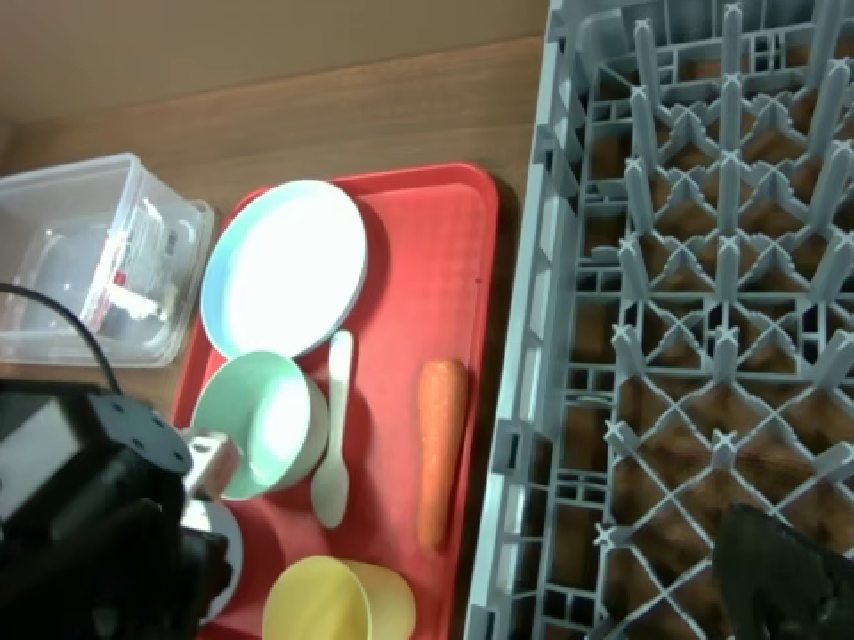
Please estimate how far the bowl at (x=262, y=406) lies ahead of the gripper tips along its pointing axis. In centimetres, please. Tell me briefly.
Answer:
Close to 35.1 centimetres.
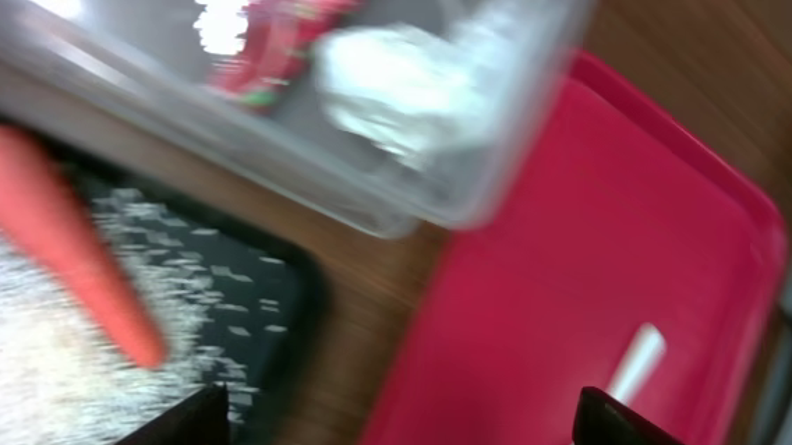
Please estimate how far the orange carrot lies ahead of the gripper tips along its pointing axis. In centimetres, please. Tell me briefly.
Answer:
Close to 11.2 centimetres.
